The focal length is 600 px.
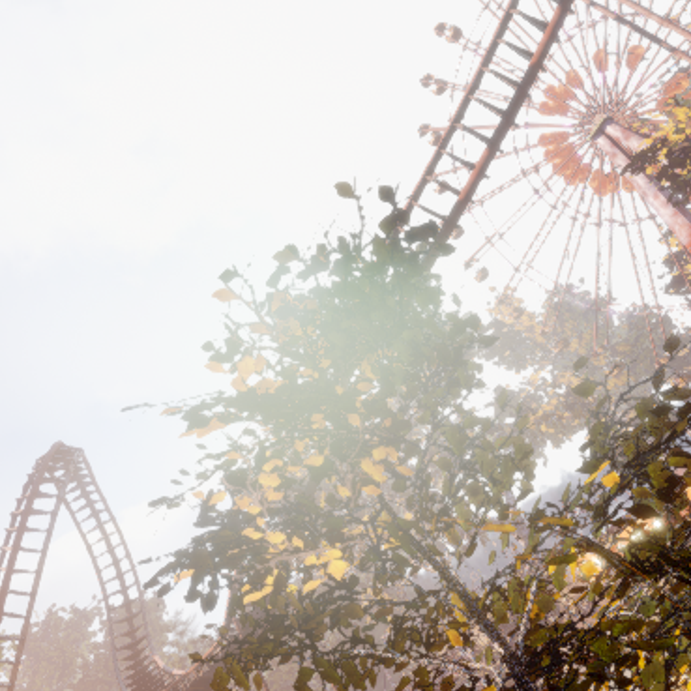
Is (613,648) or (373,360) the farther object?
(373,360)

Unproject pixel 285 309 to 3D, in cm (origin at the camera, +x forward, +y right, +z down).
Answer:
(545, -58, -35)

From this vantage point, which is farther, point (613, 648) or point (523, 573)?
point (523, 573)

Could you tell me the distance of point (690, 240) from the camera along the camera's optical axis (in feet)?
158

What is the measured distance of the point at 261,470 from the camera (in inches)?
212

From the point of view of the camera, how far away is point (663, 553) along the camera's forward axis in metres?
4.15

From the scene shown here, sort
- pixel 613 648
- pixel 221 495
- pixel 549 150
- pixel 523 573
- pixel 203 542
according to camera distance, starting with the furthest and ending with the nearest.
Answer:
pixel 523 573 > pixel 549 150 > pixel 203 542 > pixel 221 495 > pixel 613 648

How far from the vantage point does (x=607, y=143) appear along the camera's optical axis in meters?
51.2

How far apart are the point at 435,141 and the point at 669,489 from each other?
66.8 m

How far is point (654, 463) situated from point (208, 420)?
3211 mm

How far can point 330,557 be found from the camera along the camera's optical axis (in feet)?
17.5

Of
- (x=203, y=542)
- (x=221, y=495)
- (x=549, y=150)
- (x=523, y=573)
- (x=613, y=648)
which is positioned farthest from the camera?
(x=523, y=573)

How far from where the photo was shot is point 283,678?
85.8m

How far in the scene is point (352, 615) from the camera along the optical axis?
5.62 m

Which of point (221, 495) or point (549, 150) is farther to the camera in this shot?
point (549, 150)

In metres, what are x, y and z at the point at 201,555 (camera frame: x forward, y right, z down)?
(5.29, -1.26, 1.73)

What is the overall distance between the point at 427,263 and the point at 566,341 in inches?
1898

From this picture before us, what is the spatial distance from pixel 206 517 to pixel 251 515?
0.54 m

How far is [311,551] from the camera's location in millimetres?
5223

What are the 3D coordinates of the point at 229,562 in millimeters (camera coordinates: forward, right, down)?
(5094, -982, 1709)

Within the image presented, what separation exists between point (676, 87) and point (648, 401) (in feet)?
174

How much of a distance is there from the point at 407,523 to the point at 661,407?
2656 millimetres

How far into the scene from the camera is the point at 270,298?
19.3 feet
